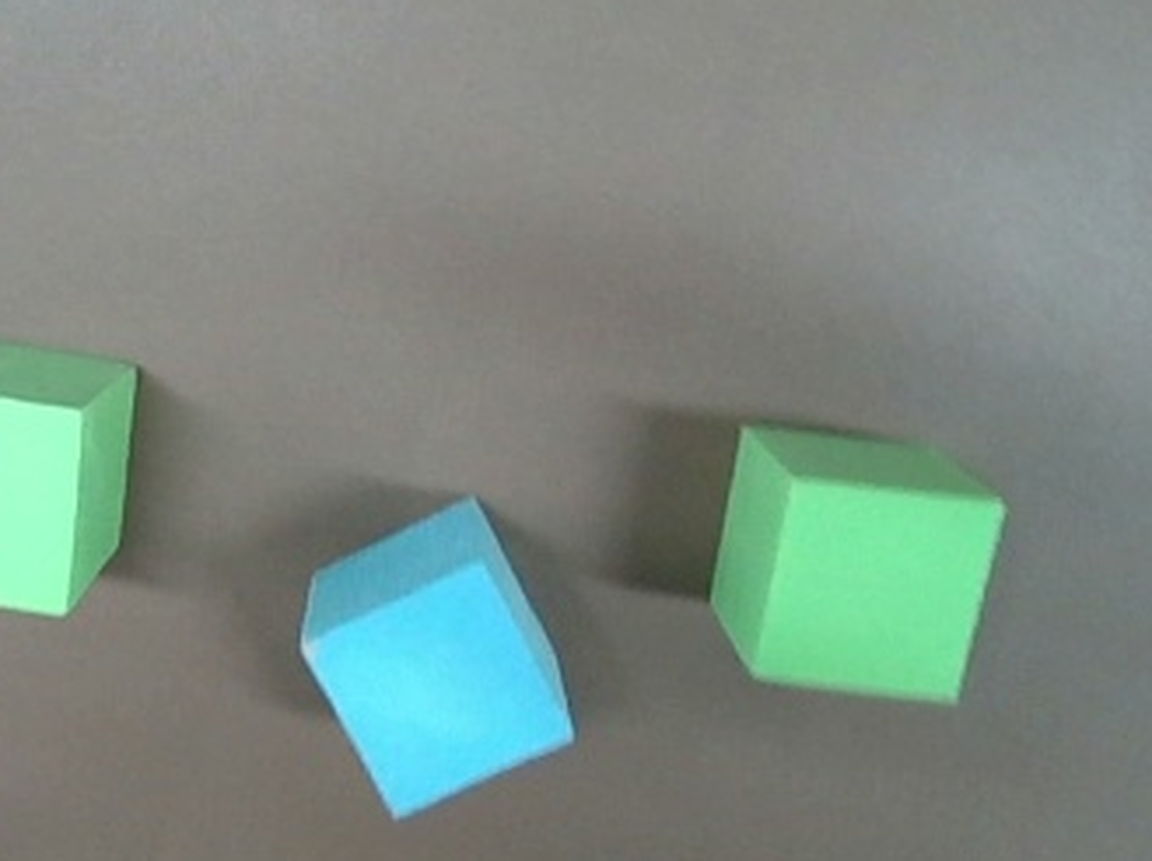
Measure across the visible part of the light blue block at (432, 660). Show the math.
Real size ≈ 7.9 cm
Edge pixels: (375, 543), (488, 776)
Size in pixels = √((488 − 375)² + (776 − 543)²) = 259 px
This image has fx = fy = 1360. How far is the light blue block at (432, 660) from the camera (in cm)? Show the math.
Distance from the camera = focal length × real size / size in pixels = 1360 × 7.9 / 259 = 41.5 cm
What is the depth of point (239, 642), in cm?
45.0
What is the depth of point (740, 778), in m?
0.463
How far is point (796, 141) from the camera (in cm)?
40.7
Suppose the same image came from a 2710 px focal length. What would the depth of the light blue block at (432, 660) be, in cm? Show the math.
Distance from the camera = focal length × real size / size in pixels = 2710 × 7.9 / 259 = 82.7 cm
